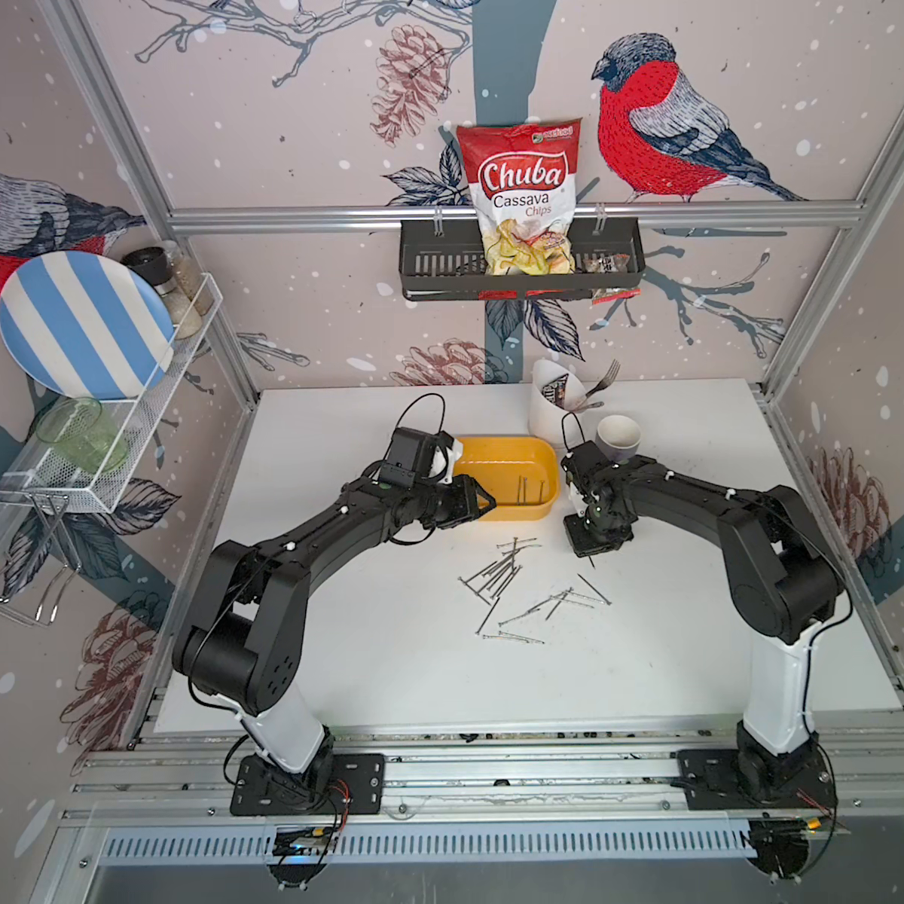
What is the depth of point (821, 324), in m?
1.11
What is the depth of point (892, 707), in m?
0.83
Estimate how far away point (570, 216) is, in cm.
86.9
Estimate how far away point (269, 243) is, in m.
1.03
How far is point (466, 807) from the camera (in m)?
0.74
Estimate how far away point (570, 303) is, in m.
1.14
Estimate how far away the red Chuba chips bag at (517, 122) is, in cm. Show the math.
Endpoints: (456, 127), (578, 118)
Real size ~ 17.9 cm
Size in pixels = sqrt((578 - 456)**2 + (127 - 118)**2) = 122 px
Focal length ~ 550 px
Depth = focal length * real size / size in pixels = 550 * 17.9 / 122 = 80.7 cm
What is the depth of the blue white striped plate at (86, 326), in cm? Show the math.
Endpoints: (55, 389), (118, 263)
Real size ~ 19.3 cm
Size in pixels = sqrt((118 - 55)**2 + (389 - 263)**2) = 141 px
Depth = focal length * real size / size in pixels = 550 * 19.3 / 141 = 75.3 cm
